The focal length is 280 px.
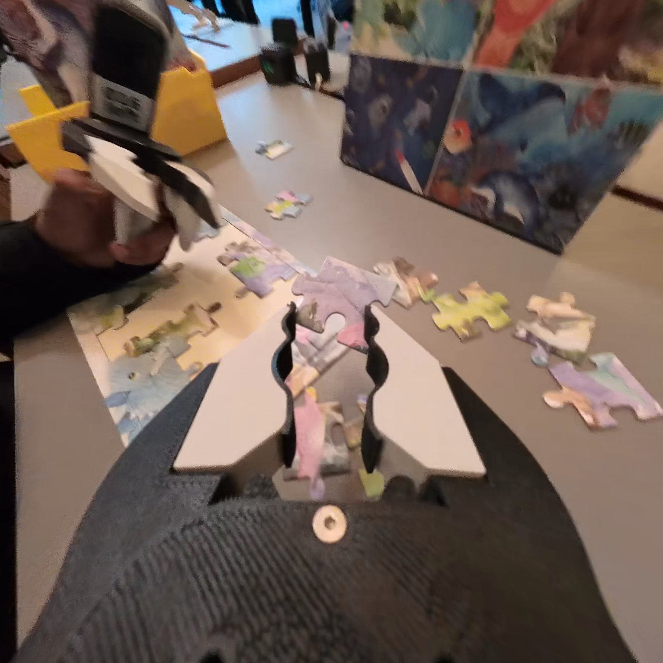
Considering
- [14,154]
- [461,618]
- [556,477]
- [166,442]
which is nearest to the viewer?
[461,618]

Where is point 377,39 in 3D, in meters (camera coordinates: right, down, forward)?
(0.049, -0.310, 0.295)

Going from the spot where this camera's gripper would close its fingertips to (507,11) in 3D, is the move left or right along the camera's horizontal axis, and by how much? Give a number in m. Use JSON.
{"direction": "right", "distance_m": 0.137}

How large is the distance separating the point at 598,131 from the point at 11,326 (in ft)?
1.781

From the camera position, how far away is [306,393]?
0.704ft

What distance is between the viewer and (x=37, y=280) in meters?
0.261

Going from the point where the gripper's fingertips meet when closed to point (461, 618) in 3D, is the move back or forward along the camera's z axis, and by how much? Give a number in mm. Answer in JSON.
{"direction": "back", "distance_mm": 113}

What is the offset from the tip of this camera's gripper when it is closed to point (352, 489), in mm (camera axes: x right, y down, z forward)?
(13, 114, 23)

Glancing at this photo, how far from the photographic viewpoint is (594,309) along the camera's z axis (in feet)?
0.724

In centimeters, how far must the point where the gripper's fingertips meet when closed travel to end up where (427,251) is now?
17.3

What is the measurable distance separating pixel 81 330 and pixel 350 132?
39.1 cm

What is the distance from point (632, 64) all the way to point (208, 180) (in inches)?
12.29

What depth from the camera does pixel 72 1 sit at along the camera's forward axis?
0.374 meters

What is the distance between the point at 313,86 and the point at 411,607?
77.0 centimetres

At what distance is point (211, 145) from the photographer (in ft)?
1.613

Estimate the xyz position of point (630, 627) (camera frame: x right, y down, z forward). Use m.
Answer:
(0.139, 0.138, 0.130)

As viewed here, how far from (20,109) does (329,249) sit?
0.985m

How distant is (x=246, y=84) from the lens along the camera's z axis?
2.130 ft

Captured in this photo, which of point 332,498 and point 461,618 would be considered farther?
point 332,498

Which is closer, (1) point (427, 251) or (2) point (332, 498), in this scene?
(2) point (332, 498)

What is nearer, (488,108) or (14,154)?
(488,108)

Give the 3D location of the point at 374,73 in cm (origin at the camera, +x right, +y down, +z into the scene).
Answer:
(4.8, -28.9, 31.1)

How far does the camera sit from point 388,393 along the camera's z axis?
82 millimetres

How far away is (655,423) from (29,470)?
434mm

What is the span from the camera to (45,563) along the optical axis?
0.574 feet

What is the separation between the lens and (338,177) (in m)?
0.379

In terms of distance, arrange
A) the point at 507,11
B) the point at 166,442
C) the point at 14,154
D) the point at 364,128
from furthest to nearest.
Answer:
1. the point at 14,154
2. the point at 364,128
3. the point at 507,11
4. the point at 166,442
